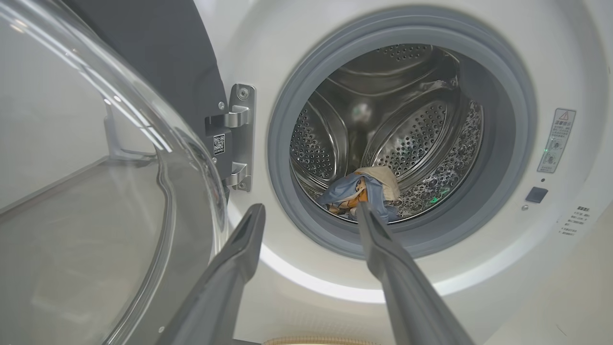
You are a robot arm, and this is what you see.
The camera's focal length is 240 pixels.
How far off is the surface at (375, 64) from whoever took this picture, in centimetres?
Roughly 42.9 centimetres from the viewpoint.
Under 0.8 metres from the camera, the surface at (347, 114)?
Yes.
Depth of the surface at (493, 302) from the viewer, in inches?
Roughly 12.1 inches from the viewpoint.
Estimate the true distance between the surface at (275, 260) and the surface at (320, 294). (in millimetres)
Roughly 92 millimetres in a straight line.
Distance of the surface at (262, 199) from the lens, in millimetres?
The depth is 289 millimetres.
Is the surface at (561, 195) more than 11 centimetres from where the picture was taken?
Yes.
